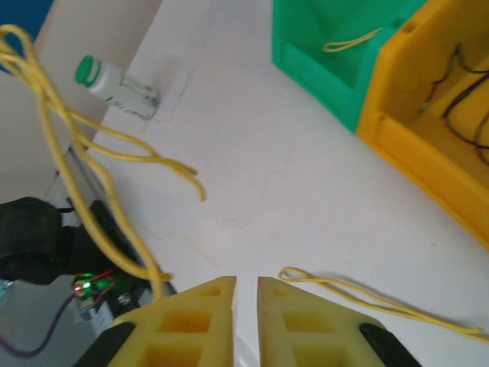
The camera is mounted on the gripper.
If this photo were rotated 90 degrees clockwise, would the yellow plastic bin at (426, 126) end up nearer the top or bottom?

Bottom

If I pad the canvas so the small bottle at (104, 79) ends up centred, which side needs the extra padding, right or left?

Left

